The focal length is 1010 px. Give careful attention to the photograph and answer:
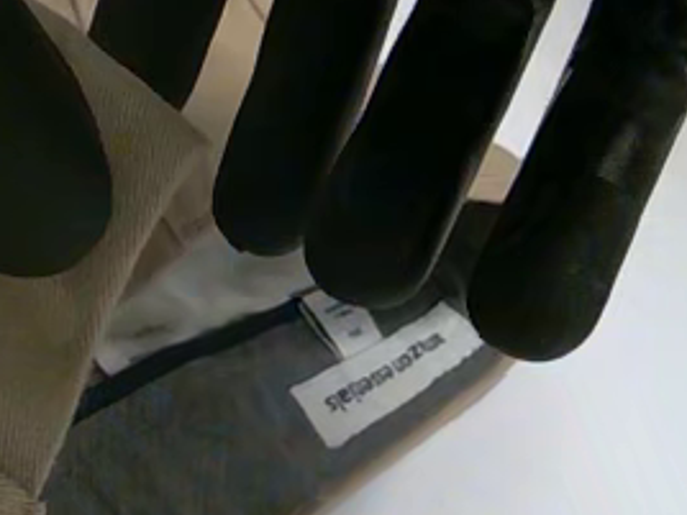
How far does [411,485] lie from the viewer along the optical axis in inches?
9.55

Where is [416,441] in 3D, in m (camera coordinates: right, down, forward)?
(0.018, 0.046, 0.255)

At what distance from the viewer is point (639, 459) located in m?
0.310

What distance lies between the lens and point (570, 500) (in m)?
0.276

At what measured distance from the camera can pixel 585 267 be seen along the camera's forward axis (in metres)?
0.115

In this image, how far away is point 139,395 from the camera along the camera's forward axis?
0.212 metres

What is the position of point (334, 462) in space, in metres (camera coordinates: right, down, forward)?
(-0.002, 0.047, 0.232)

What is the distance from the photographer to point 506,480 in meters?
0.266

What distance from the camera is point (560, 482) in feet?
0.913

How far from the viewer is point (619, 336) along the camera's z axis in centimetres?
36.0

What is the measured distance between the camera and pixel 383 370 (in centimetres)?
26.3

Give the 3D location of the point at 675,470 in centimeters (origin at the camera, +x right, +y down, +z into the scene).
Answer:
(10.1, 6.6, 31.8)
